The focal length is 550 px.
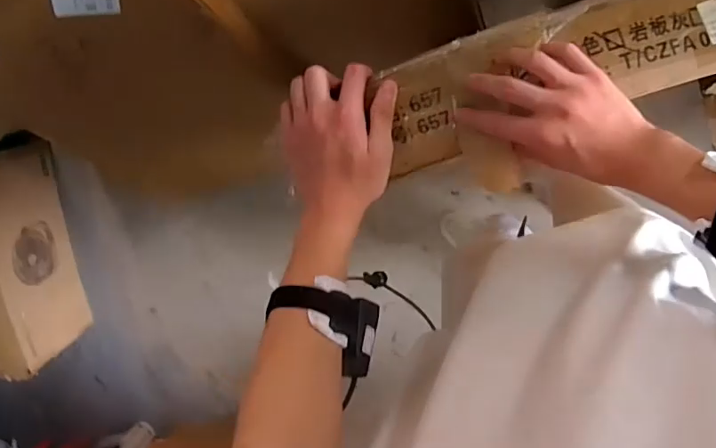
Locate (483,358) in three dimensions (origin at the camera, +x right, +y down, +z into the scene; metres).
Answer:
(0.087, 0.096, 0.373)

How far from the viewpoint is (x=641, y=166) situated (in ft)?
1.238

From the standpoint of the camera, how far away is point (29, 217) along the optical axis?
1.533 metres

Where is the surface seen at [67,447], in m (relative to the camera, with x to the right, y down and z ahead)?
(-1.216, 0.833, 1.833)

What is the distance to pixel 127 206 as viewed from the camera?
1590 mm

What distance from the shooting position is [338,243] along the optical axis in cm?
46.2

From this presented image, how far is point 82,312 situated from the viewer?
1688 millimetres

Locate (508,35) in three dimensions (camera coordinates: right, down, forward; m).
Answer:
(0.122, -0.163, 0.436)

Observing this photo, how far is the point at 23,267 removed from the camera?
149.6 cm

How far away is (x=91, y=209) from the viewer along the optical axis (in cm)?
159.1

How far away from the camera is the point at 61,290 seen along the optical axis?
160.2cm

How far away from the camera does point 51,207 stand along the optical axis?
1602mm

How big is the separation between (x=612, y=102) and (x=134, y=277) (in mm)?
1565
